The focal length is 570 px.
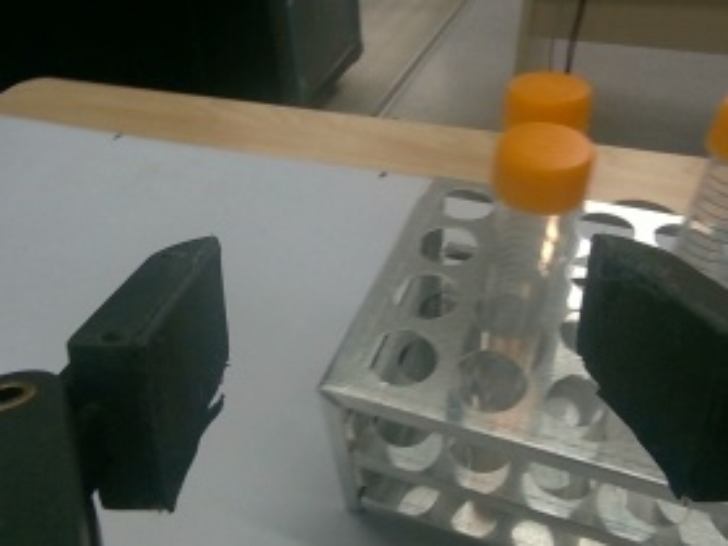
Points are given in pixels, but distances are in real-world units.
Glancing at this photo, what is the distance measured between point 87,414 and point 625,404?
0.08 metres

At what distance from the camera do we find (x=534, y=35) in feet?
4.53

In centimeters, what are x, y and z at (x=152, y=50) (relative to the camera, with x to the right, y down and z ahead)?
(-49.6, -52.1, 132.7)

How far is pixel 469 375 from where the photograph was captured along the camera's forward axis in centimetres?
14.6

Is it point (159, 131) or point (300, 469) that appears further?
point (159, 131)

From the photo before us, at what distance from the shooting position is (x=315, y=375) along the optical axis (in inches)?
9.40

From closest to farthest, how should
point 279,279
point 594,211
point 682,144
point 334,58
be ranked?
point 594,211 → point 279,279 → point 682,144 → point 334,58

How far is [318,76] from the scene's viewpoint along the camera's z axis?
174.4 cm

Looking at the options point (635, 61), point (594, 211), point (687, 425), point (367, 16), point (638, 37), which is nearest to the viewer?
point (687, 425)

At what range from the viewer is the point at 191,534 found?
7.57 inches

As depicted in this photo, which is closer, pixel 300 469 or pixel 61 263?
pixel 300 469

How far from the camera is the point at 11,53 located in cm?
122.9

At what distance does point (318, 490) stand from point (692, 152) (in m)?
1.71

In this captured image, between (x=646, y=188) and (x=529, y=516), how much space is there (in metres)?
0.27

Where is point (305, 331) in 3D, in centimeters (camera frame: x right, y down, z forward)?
(-2.7, 2.7, 25.7)

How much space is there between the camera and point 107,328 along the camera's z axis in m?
0.07

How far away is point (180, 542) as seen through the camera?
0.625 feet

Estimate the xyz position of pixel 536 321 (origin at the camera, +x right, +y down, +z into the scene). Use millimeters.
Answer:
(46, 13, 152)

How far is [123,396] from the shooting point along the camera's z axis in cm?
6.9

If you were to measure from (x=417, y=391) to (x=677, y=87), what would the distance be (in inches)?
82.61

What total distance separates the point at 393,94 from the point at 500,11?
91.5 centimetres

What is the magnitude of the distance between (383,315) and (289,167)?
0.716 feet

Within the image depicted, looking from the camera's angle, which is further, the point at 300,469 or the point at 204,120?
the point at 204,120
